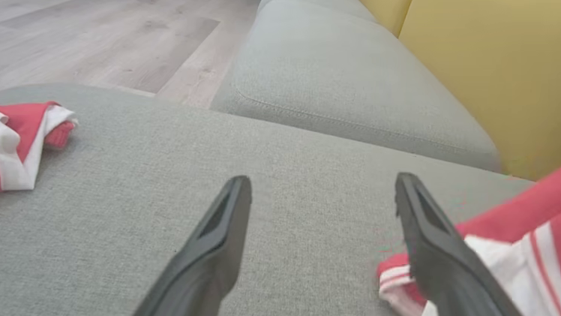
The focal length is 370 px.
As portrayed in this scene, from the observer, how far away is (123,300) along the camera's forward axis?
0.720ft

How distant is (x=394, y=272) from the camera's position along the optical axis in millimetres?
247

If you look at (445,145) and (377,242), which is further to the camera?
(445,145)

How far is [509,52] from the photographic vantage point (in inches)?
30.56

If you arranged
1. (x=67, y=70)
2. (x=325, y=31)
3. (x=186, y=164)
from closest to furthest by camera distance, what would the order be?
(x=186, y=164), (x=325, y=31), (x=67, y=70)

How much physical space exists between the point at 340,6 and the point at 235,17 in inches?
42.37

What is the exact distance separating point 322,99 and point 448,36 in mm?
699

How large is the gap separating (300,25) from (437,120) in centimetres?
51.9

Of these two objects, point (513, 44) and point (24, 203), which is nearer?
point (24, 203)

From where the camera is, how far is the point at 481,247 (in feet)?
0.73

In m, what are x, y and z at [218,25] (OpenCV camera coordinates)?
(-0.368, -0.795, 2.240)

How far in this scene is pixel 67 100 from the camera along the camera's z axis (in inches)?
16.42

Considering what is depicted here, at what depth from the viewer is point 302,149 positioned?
41.8 centimetres

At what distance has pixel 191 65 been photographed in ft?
5.25

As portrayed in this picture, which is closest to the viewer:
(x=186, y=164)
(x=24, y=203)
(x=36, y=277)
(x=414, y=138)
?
(x=36, y=277)

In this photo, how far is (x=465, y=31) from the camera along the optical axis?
997 millimetres

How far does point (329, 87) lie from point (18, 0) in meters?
1.86

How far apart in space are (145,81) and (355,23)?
0.79 metres

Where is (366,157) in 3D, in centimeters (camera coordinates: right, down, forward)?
(10.4, -0.1, 43.4)

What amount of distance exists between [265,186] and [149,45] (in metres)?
1.56

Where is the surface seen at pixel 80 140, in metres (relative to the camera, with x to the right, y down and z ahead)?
(-0.178, -0.016, 0.345)

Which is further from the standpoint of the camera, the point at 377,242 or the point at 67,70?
the point at 67,70

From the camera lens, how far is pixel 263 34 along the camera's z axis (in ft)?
3.01
